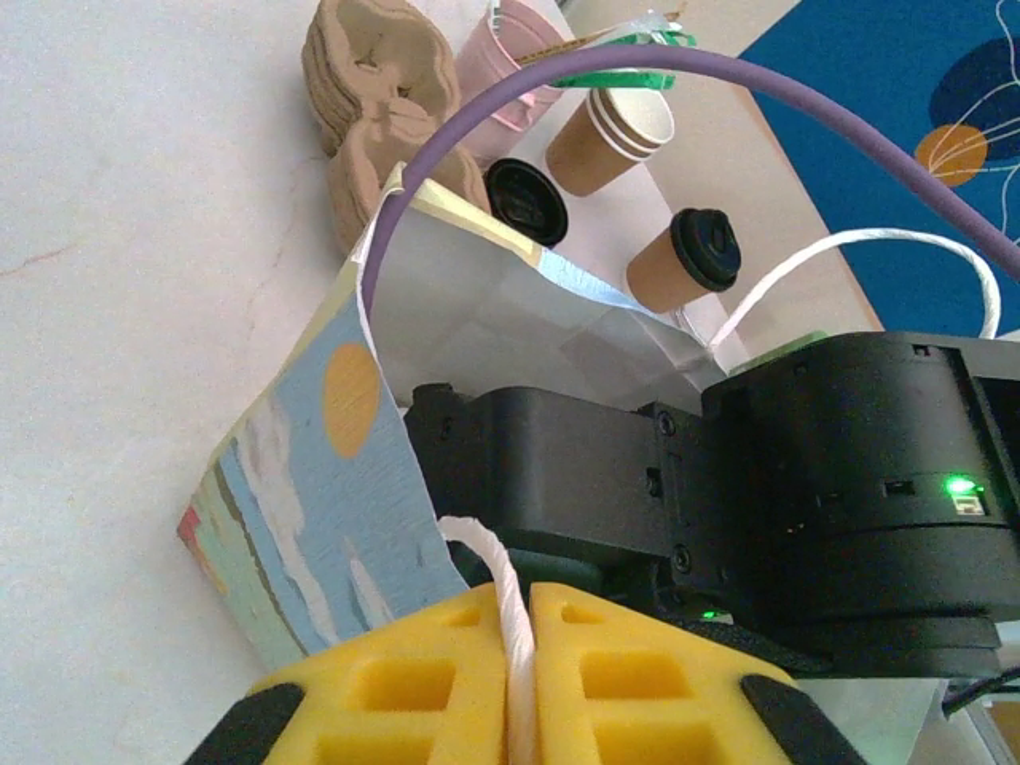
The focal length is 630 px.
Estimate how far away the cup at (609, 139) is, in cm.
57.6
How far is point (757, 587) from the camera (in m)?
0.171
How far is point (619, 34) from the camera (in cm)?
47.4
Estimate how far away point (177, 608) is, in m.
0.328
